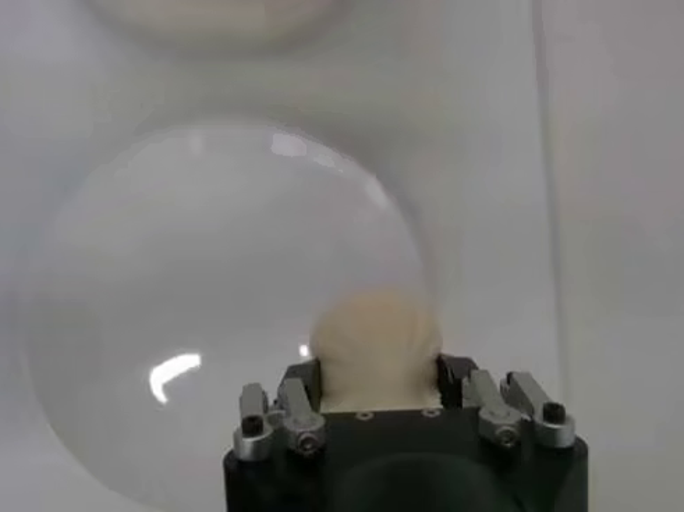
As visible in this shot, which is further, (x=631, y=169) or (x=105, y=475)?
(x=631, y=169)

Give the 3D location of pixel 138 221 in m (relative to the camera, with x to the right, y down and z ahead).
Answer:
(-0.160, -0.027, 0.366)

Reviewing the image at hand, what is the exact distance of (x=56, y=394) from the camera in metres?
0.35

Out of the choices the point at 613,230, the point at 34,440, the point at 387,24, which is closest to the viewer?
the point at 34,440

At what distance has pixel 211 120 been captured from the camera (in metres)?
0.39

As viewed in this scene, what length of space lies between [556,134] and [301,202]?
0.943 ft

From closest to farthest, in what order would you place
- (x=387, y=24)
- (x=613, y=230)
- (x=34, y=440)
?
(x=34, y=440) < (x=387, y=24) < (x=613, y=230)

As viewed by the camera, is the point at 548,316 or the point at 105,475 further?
the point at 548,316

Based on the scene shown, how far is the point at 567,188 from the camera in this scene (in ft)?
1.58

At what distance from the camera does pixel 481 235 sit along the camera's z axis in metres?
0.45

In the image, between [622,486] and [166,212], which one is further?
[622,486]

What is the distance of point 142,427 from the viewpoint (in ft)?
1.20

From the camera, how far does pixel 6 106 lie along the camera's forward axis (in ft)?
1.17

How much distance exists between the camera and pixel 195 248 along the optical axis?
14.98 inches

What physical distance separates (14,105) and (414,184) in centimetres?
33.2

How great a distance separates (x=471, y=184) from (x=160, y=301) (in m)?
0.30

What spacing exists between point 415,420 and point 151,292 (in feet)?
0.92

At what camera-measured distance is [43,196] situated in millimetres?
358

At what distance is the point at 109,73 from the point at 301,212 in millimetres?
189

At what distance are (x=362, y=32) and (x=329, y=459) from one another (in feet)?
1.32

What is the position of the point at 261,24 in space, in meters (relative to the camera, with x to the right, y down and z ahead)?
(-0.071, -0.203, 0.408)

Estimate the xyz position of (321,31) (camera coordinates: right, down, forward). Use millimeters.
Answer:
(-19, -206, 424)

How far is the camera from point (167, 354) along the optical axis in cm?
37.2
